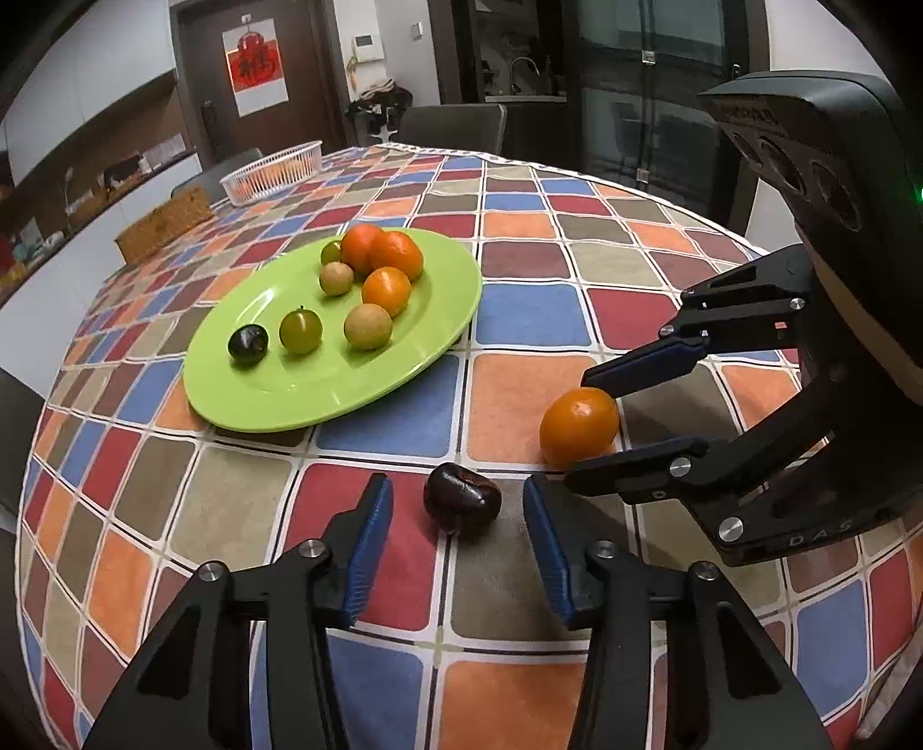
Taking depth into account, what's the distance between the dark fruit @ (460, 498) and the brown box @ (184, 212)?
35.5 in
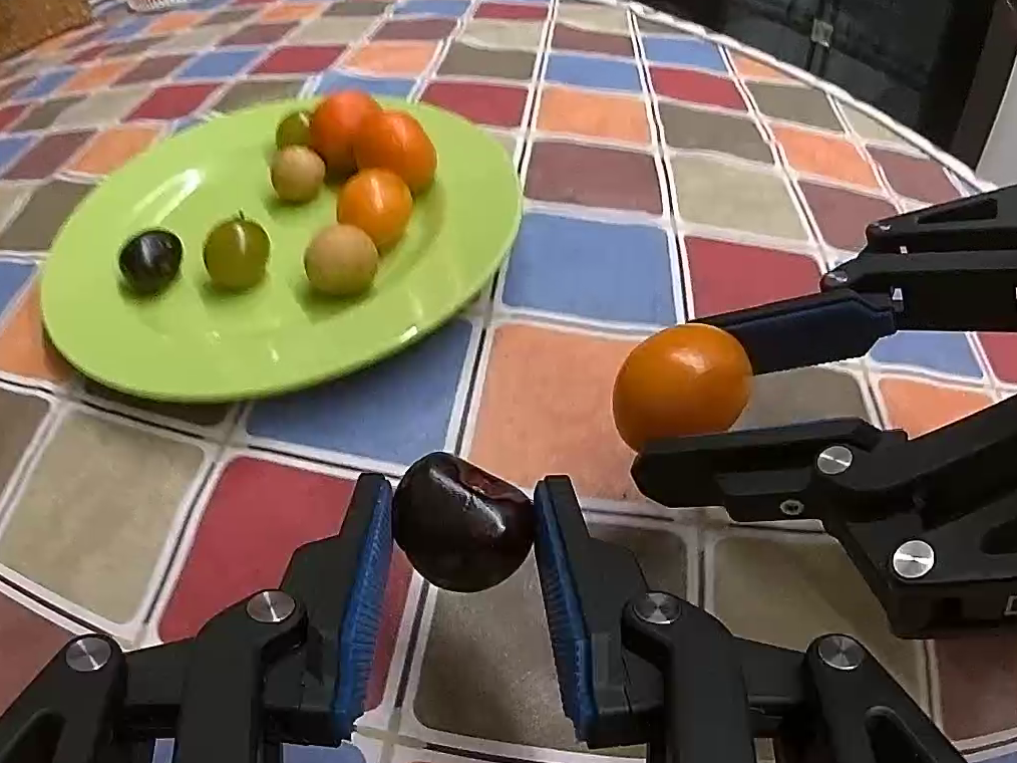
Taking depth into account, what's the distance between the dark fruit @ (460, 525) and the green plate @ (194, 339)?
5.8 in
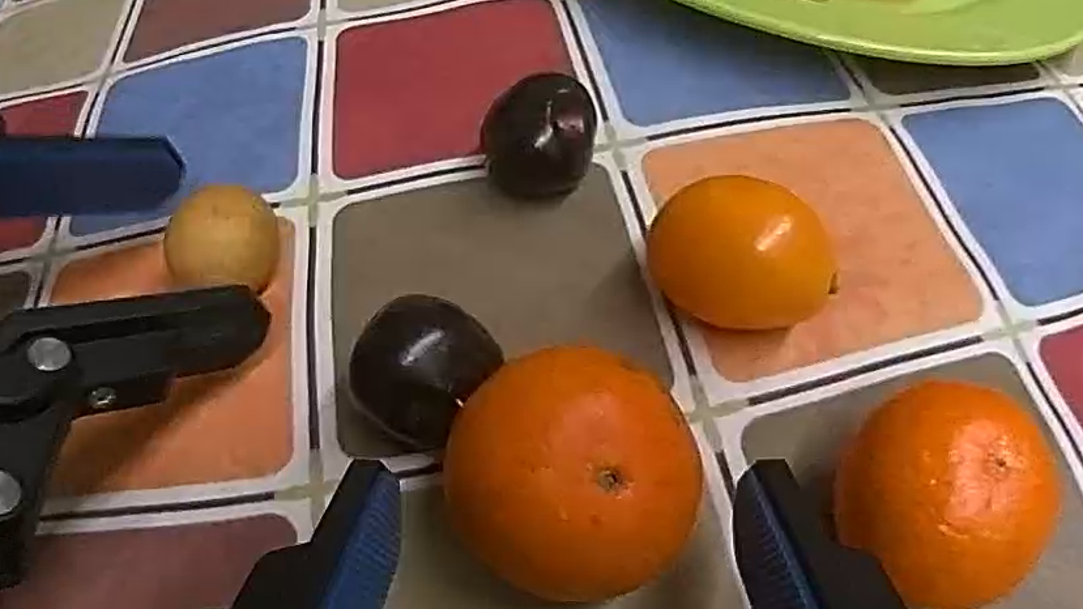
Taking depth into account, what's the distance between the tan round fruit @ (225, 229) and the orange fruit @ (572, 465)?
3.6 in
